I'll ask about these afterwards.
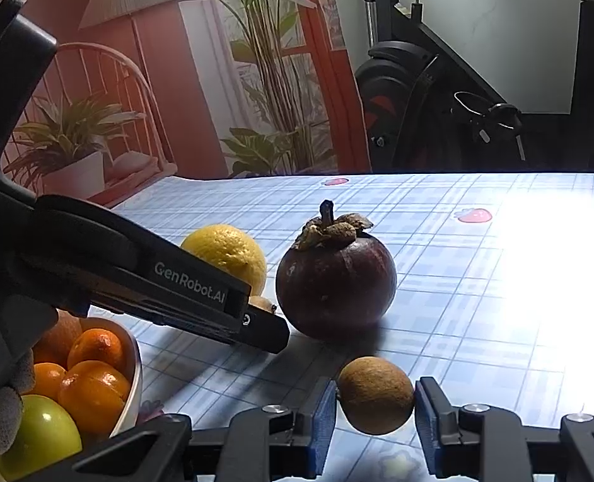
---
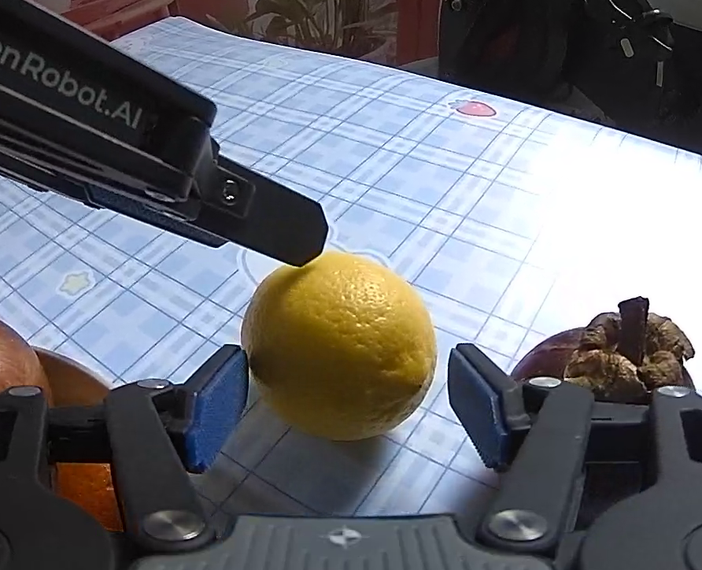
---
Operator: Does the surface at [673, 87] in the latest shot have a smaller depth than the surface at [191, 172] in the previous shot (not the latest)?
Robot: yes
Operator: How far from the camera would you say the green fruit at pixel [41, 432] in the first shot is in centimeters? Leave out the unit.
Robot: 17.2
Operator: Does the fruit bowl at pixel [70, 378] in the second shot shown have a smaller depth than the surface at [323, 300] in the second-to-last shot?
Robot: yes
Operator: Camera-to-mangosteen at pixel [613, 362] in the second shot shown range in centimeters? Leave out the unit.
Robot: 12.6
